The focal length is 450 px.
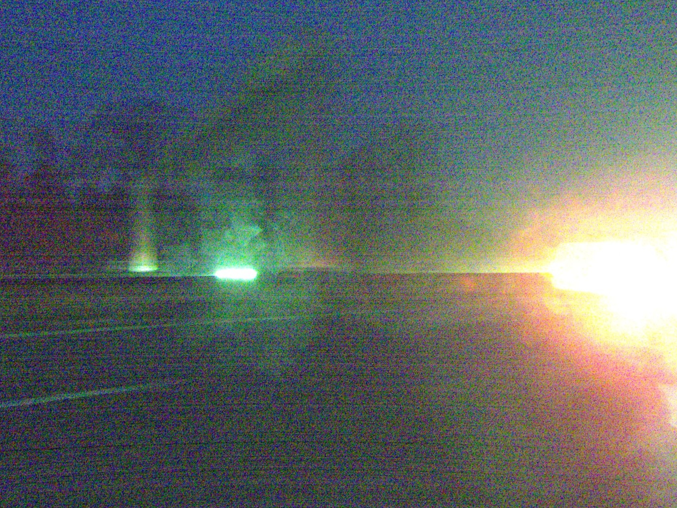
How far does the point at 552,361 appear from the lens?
646 centimetres

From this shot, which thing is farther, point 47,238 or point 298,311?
point 47,238

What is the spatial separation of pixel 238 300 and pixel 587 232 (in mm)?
9688

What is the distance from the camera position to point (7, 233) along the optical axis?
122ft

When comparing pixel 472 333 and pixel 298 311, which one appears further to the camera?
pixel 298 311

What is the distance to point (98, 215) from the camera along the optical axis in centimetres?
3980

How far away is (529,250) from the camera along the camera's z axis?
1366 centimetres

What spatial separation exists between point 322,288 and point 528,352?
6.01 m

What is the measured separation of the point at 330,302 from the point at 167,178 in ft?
76.3

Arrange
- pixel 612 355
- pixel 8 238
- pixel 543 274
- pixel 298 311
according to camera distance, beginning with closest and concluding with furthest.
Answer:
pixel 612 355 → pixel 298 311 → pixel 543 274 → pixel 8 238

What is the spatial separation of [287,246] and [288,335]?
552 centimetres

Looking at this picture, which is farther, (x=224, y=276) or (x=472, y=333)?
(x=224, y=276)

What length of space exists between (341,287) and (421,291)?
285cm

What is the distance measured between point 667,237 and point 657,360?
1.84 meters

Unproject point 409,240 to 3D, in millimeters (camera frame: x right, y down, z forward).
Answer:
(10611, -2056, 68806)

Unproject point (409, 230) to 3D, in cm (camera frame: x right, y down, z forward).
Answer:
(1059, -336, 6871)

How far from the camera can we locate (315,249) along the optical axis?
43.4ft

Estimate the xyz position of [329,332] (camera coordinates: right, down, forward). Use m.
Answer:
(-0.17, 1.34, 8.02)

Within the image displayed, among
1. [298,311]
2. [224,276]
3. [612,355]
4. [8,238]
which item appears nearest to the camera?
[612,355]

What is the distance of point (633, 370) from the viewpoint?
6109 millimetres

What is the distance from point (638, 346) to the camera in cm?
744

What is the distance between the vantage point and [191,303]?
985 cm

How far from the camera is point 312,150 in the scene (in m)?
13.1
